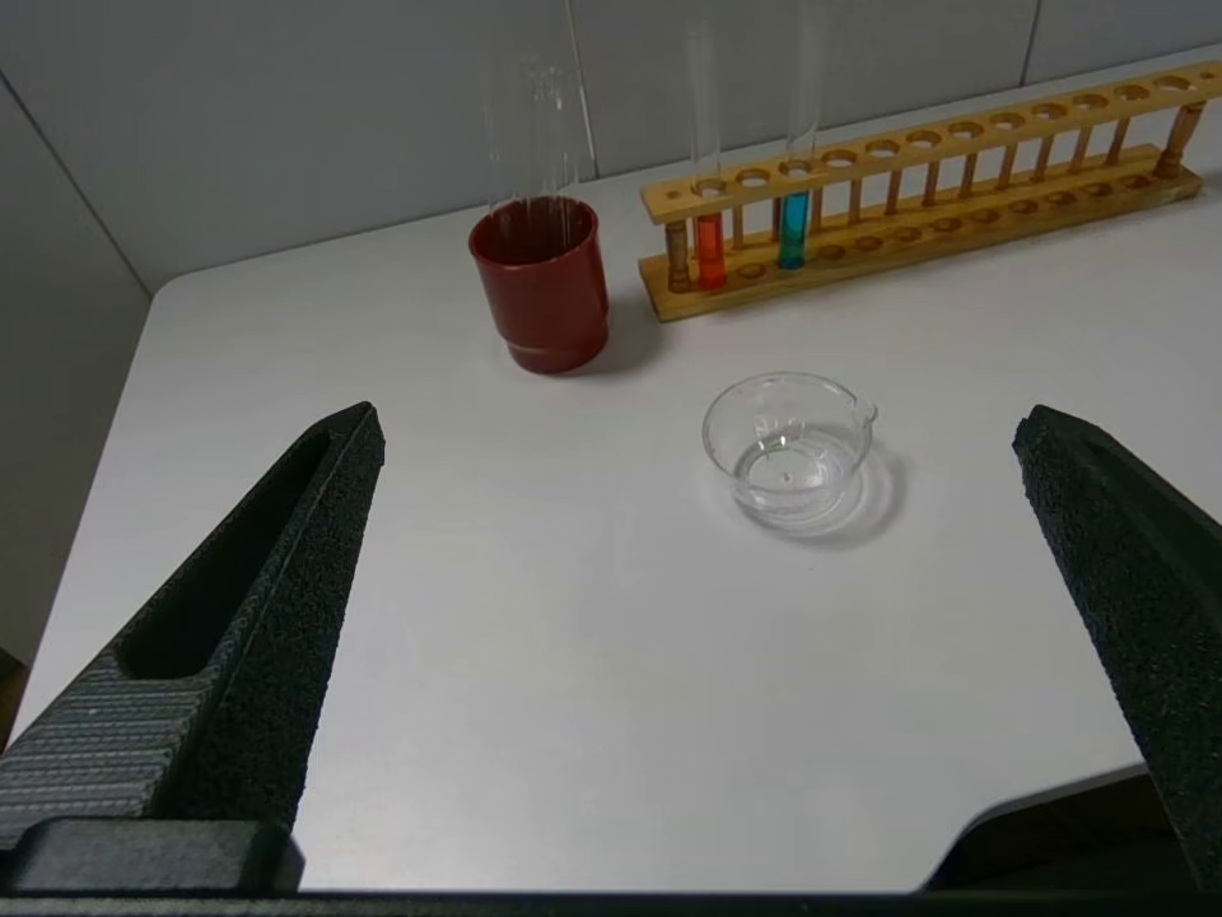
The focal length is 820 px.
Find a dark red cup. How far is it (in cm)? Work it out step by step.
Pixel: (519, 275)
Edge pixels: (528, 200), (554, 373)
Span in the image = sqrt((554 - 528)^2 + (373 - 200)^2) = 175 px
Real span: about 11.1 cm
Depth = focal length * real span / span in the image = 820 * 11.1 / 175 = 52.0 cm
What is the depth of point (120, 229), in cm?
67.6
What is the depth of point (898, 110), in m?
0.73
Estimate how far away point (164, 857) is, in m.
0.06
